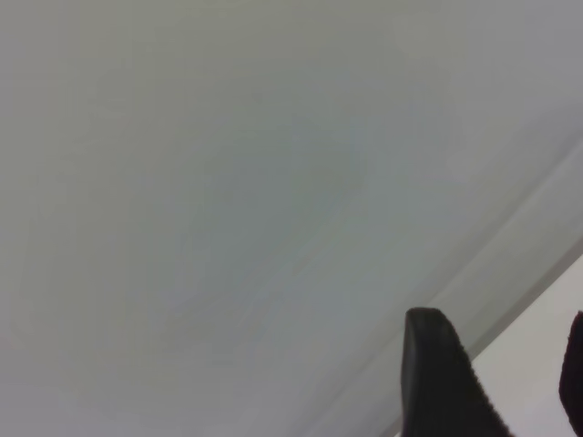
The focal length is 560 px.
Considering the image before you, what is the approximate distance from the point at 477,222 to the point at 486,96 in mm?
125

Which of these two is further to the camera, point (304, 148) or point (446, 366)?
point (304, 148)

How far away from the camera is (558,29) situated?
41.6 cm

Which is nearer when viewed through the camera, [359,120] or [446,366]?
[446,366]

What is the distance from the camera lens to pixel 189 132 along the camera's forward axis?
0.350 m

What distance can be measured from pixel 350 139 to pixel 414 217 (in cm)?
11.1

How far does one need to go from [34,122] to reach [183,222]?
0.355 ft

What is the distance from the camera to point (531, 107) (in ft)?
1.470

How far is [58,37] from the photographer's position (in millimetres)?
302

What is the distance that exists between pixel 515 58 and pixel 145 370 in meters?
0.368

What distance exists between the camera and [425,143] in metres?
0.421

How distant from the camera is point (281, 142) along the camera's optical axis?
0.372m

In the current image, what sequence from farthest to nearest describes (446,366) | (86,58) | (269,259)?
(269,259) > (86,58) > (446,366)

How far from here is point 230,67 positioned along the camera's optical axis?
1.110 ft

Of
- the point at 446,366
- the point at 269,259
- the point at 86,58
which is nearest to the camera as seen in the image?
the point at 446,366

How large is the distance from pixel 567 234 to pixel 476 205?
0.108 metres

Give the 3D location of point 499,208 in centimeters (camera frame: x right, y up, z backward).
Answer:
(17.9, 1.6, -49.9)

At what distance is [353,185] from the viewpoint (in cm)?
41.6

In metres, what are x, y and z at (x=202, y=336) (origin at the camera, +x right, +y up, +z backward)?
(-0.075, -0.087, -0.439)

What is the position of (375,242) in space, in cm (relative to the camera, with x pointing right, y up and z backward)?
(6.5, -1.4, -46.8)

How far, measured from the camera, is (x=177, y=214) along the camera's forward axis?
1.223ft

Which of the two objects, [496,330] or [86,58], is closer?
[86,58]

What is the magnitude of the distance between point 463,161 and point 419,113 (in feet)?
0.244
